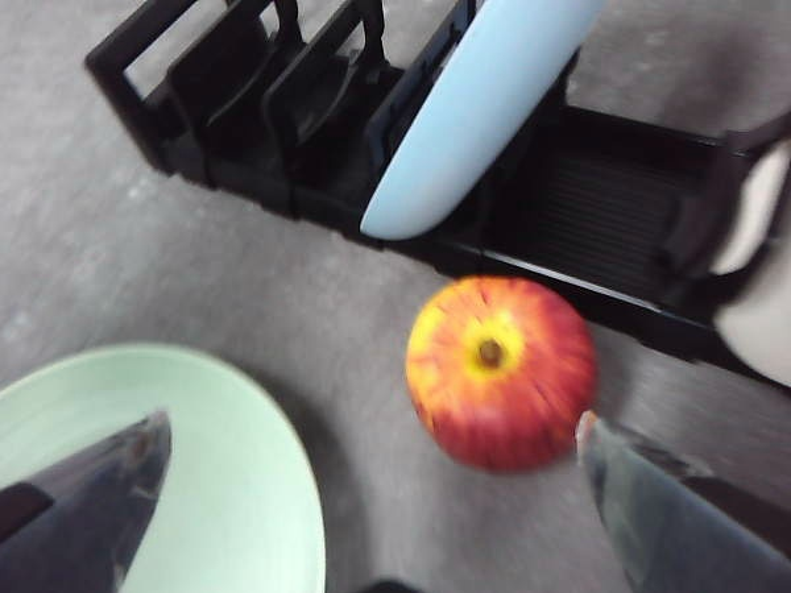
Operator: in gripper frame, up/down to the black rack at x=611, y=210?
Robot: 0.014 metres up
Operator: Operator question: how far should I jog the arm left/right and up/down to center on the green plate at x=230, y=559?
[A] 0.060 metres to the left and 0.108 metres up
[B] 0.060 metres to the right and 0.108 metres down
[C] 0.060 metres to the right and 0.108 metres up
[D] 0.060 metres to the left and 0.108 metres down
Robot: D
Operator: How much do the fingers need to go left or right to get in line with the apple?
[A] 0.042 metres to the left
[B] 0.042 metres to the right
Robot: B
Operator: How much left-right adjustment before the fingers are lined up with the black rack?
[A] 0.115 metres to the left
[B] 0.115 metres to the right
Robot: B
Operator: how far ahead along the gripper direction is the apple
[A] 0.063 metres
[B] 0.121 metres
Robot: A
Operator: Find the depth of the black rack.
[A] 0.475 metres
[B] 0.295 metres
Robot: B
